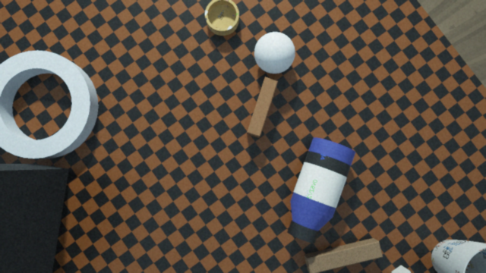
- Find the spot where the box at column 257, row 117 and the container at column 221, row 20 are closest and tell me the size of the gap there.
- 2.6 inches.
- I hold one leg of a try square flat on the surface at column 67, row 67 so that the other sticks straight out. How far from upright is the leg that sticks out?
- 0 deg.
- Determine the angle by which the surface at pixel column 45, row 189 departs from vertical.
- 0 deg.
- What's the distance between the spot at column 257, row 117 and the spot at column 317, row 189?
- 3.7 inches.
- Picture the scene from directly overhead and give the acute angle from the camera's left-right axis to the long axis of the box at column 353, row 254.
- 13 deg.
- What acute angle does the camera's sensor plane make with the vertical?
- 86 deg.
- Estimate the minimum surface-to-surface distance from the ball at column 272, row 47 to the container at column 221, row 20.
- 1.3 inches.
